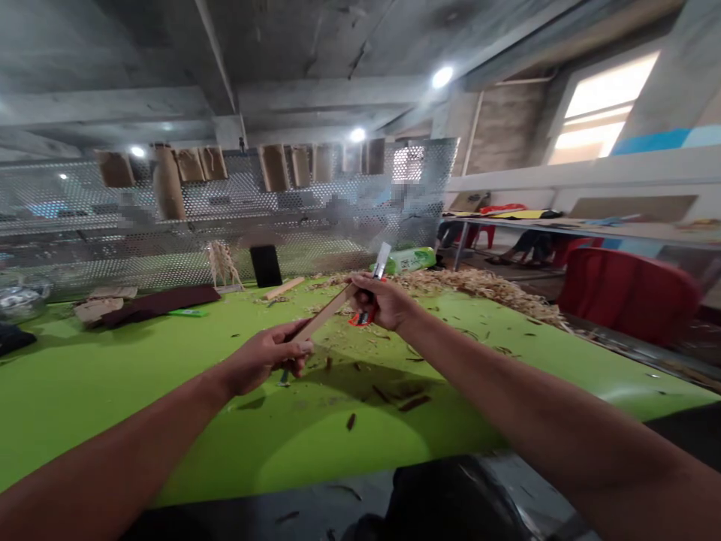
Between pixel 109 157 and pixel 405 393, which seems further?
pixel 109 157

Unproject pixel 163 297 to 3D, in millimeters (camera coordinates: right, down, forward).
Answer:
(-574, 107, 572)

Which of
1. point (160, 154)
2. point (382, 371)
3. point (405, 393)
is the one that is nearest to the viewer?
point (405, 393)

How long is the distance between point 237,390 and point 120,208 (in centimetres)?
957.8

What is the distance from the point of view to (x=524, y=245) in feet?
12.21

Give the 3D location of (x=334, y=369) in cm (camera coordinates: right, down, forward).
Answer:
(-4.1, 20.8, 37.9)

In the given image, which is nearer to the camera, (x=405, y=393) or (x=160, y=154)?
(x=405, y=393)

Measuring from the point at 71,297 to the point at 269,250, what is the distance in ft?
2.17

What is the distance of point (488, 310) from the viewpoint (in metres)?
0.62

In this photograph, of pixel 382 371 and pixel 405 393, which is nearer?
pixel 405 393

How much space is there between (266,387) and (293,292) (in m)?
0.39

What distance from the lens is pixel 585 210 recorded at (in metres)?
2.21

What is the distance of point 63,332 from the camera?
1.272 ft

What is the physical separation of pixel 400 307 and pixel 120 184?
715 mm

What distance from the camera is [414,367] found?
0.40 meters

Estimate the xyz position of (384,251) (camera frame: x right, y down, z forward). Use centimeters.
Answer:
(3.2, -3.8, 39.3)

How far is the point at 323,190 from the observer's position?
283.02 inches

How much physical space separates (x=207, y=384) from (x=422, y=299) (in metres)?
0.54

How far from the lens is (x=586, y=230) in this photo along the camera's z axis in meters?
1.80

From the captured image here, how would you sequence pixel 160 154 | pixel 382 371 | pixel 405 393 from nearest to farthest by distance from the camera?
pixel 405 393 → pixel 382 371 → pixel 160 154

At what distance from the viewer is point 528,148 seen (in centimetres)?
599.3

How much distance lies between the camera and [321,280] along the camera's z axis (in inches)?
30.22

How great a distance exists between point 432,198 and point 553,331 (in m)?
0.55
